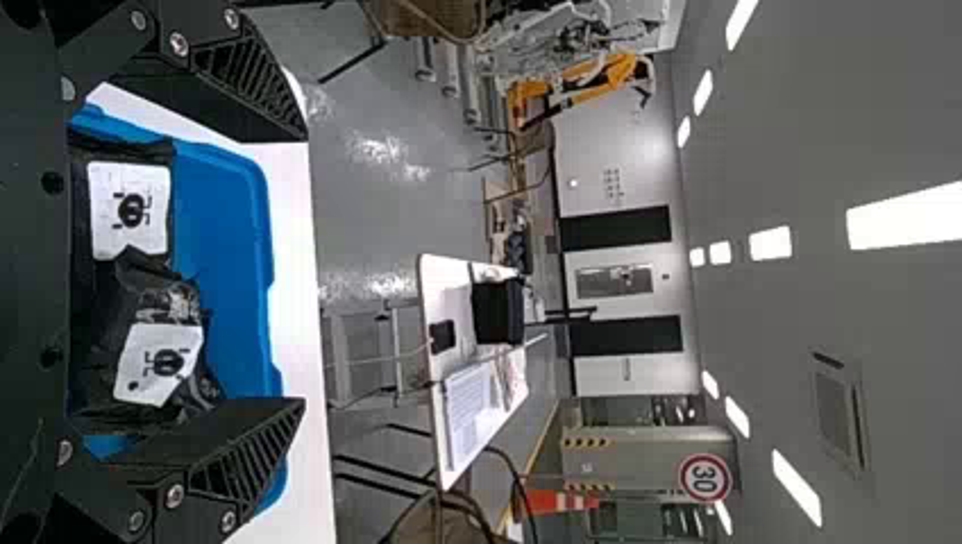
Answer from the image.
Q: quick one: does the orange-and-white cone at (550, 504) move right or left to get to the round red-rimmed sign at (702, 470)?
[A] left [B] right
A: B
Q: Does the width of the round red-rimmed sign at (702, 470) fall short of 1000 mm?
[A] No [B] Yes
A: B
